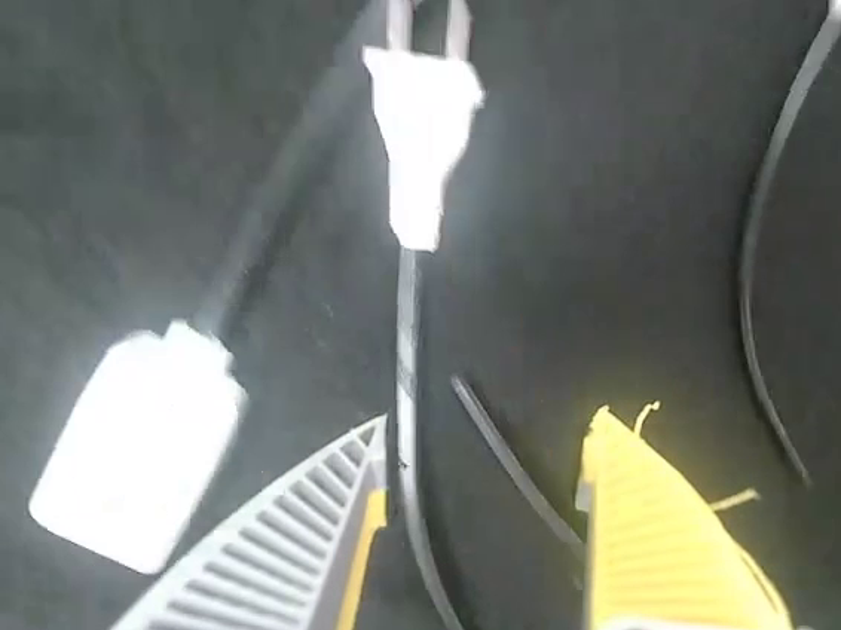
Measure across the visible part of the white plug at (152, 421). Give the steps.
Actual size ≈ 6.0 cm
Opposite edges: (89, 549), (198, 332)
Size in pixels = sqrt((198 - 89)^2 + (549 - 332)^2) = 243 px
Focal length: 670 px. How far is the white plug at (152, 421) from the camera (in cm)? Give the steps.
Depth = focal length * actual size / size in pixels = 670 * 6.0 / 243 = 16.5 cm
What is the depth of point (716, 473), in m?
0.189
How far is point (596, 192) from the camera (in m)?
0.167
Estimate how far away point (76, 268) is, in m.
0.162
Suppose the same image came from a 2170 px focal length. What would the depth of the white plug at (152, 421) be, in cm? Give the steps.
Depth = focal length * actual size / size in pixels = 2170 * 6.0 / 243 = 53.6 cm
